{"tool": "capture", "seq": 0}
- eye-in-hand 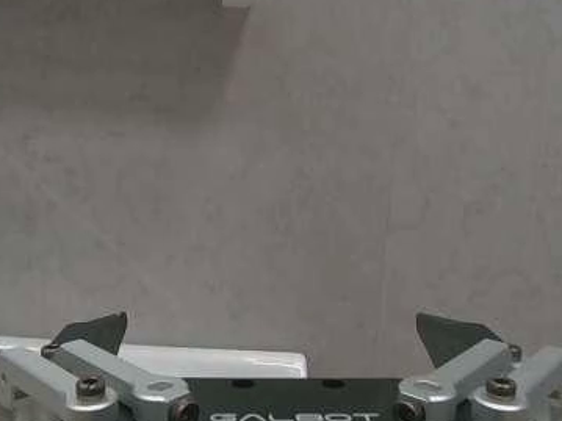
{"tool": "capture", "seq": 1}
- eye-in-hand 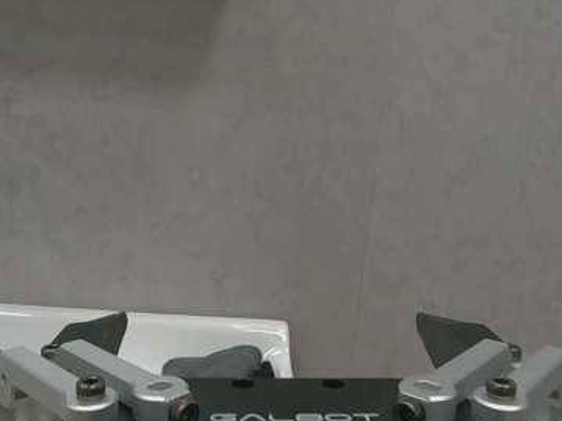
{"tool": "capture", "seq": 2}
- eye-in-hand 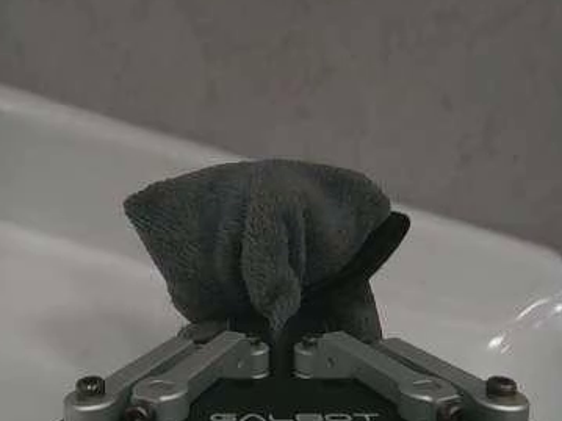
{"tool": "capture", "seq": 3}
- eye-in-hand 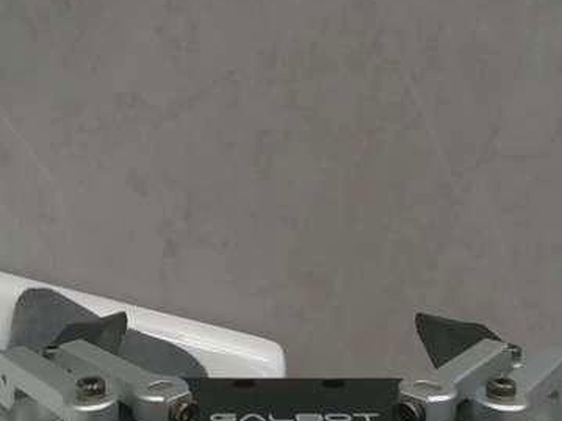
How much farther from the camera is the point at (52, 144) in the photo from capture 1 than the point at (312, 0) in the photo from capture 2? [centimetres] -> 28.3 cm
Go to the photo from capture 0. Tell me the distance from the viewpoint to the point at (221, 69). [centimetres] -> around 61.2 cm
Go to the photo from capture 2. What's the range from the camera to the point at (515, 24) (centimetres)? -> around 33.8 cm
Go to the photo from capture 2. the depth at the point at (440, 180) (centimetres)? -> around 37.2 cm
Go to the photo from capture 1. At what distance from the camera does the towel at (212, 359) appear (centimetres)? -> around 58.6 cm
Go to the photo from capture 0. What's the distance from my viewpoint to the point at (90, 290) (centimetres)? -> around 64.1 cm
